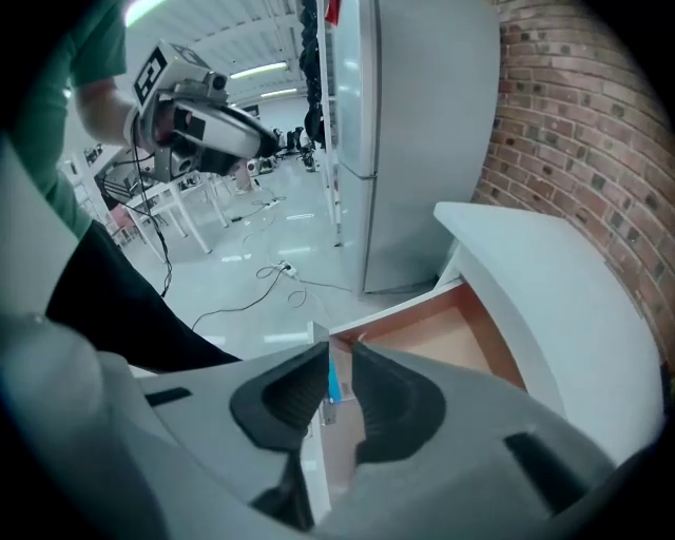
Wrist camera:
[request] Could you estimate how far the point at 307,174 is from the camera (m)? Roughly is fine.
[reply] 3.07 metres.
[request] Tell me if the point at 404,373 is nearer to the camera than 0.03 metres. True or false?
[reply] False.
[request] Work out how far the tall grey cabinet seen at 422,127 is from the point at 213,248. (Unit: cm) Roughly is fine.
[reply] 192 centimetres.
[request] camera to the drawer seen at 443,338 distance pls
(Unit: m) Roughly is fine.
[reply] 0.28 metres.
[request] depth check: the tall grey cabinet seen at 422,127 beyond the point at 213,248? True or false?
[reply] False.
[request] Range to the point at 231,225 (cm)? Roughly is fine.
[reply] 172 centimetres.
